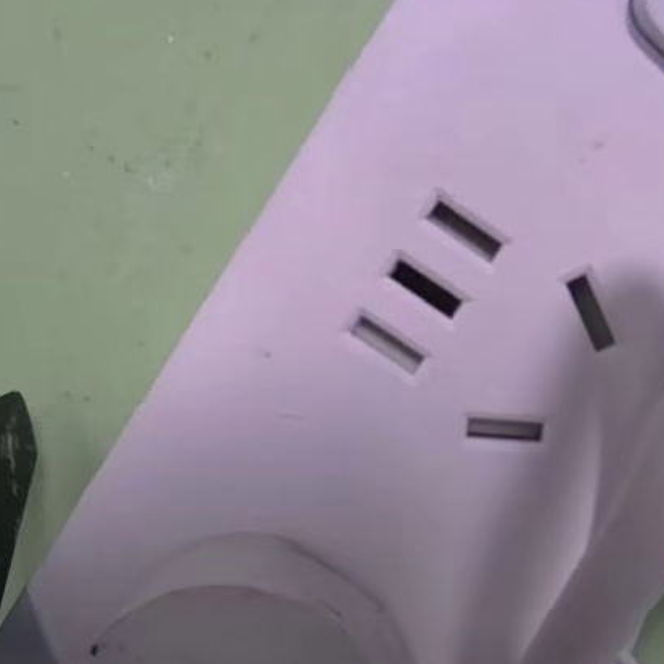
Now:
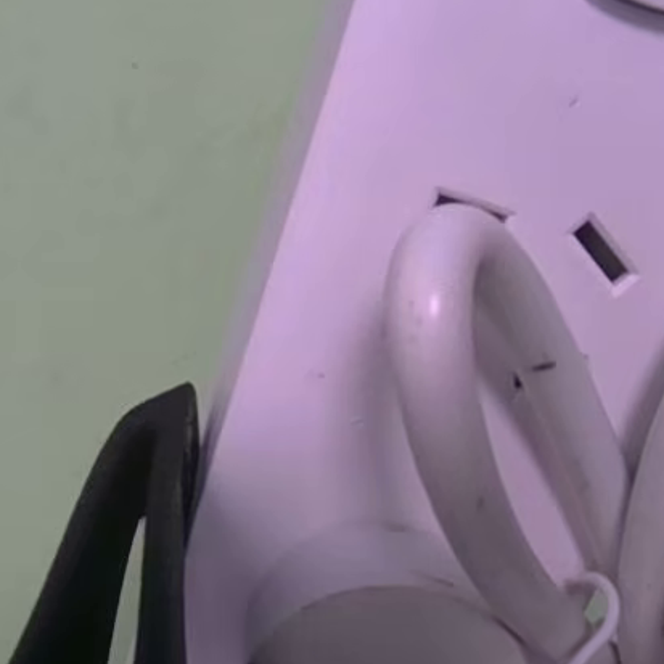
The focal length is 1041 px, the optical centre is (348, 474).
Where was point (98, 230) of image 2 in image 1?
out of view
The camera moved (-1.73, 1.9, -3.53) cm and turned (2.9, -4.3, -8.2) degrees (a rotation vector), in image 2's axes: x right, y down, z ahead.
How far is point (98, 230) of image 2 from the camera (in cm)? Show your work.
In image 1: out of view, so can't triangulate
Depth ≈ 17.2 cm
